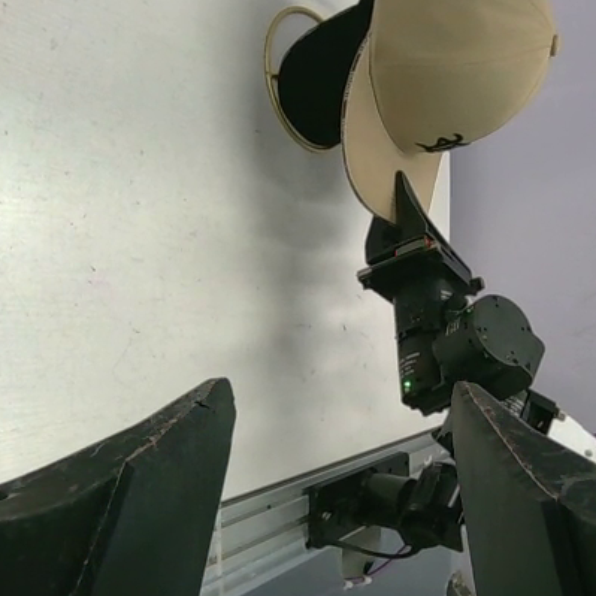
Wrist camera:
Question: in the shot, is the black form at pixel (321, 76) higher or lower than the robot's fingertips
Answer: higher

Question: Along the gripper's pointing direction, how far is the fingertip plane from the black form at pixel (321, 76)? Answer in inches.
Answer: 16.5 inches

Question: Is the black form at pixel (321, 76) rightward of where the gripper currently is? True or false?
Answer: false

